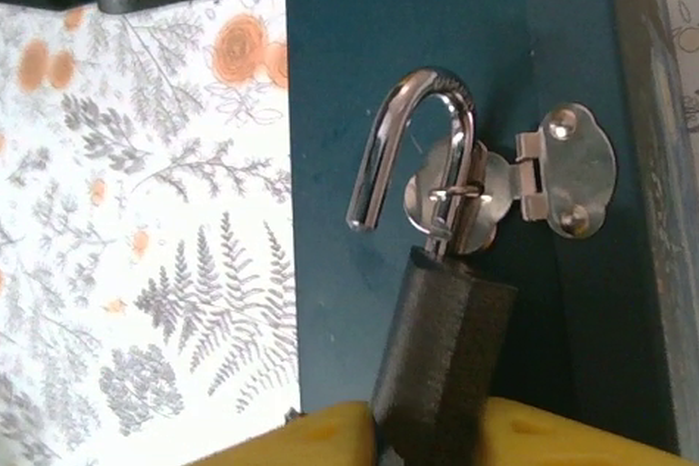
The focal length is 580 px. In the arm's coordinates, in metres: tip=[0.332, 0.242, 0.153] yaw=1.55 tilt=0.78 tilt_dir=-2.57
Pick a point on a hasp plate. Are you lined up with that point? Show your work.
Hasp plate: at (573, 169)
Where the gripper would land if it went straight down: (422, 425)
Gap right in the image ≈ 0.025 m
Gap up in the image ≈ 0.042 m
Image right, in the arm's axes = (cos(yaw), sin(yaw)) = (cos(1.55), sin(1.55)) = (0.021, 1.000)
Image up, in the arm's axes = (-sin(yaw), cos(yaw)) = (-1.000, 0.021)
Move = gap right × image right + gap up × image up = 0.025 × (0.021, 1.000) + 0.042 × (-1.000, 0.021) = (-0.041, 0.026) m
Goal = tip + move = (0.332, 0.242) + (-0.041, 0.026) = (0.291, 0.268) m
Length of the move = √((-0.041)² + 0.026²) = 0.049 m
Lined up (within 0.02 m)? 0.049 ≥ 0.02, so no
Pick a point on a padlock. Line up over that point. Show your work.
Padlock: at (440, 347)
Where the gripper would land if it went straight down: (422, 425)
Gap right in the image ≈ 0.008 m
Gap up in the image ≈ 0.013 m
Image right, in the arm's axes = (cos(yaw), sin(yaw)) = (cos(1.55), sin(1.55)) = (0.021, 1.000)
Image up, in the arm's axes = (-sin(yaw), cos(yaw)) = (-1.000, 0.021)
Move = gap right × image right + gap up × image up = 0.008 × (0.021, 1.000) + 0.013 × (-1.000, 0.021) = (-0.013, 0.008) m
Goal = tip + move = (0.332, 0.242) + (-0.013, 0.008) = (0.319, 0.250) m
Length of the move = √((-0.013)² + 0.008²) = 0.015 m
Lined up before moving (within 0.02 m)? 0.015 < 0.02, so yes
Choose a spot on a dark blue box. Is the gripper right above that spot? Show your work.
Dark blue box: at (368, 31)
Where the gripper would land if it went straight down: (422, 425)
Gap right in the image ≈ -0.016 m
Gap up in the image ≈ 0.077 m
Image right, in the arm's axes = (cos(yaw), sin(yaw)) = (cos(1.55), sin(1.55)) = (0.021, 1.000)
Image up, in the arm's axes = (-sin(yaw), cos(yaw)) = (-1.000, 0.021)
Move = gap right × image right + gap up × image up = -0.016 × (0.021, 1.000) + 0.077 × (-1.000, 0.021) = (-0.077, -0.014) m
Goal = tip + move = (0.332, 0.242) + (-0.077, -0.014) = (0.255, 0.228) m
Length of the move = √((-0.077)² + (-0.014)²) = 0.078 m
Lined up (within 0.02 m)? 0.078 ≥ 0.02, so no
